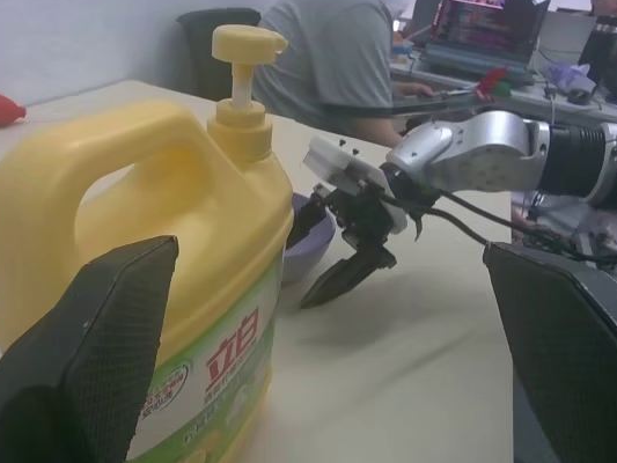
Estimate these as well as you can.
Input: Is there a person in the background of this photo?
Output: Yes, part of a person in a grey shirt can be seen behind the table.
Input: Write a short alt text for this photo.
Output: A robot arm's gripper reaches toward a bowl on a pale table, seen from between two dark gripper fingers beside a big jug with a pump top.
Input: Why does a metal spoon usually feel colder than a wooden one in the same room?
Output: Metal conducts heat away from your hand faster than wood does, so it feels colder even at the same temperature.
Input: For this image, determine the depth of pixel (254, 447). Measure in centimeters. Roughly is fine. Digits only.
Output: 28
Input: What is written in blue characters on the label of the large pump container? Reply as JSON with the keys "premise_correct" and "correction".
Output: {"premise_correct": false, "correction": "The large characters on the label are red, not blue."}
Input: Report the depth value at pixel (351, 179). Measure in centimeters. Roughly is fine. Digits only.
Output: 36
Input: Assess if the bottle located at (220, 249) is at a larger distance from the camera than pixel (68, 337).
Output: Yes
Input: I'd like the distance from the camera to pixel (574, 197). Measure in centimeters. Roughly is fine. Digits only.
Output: 37
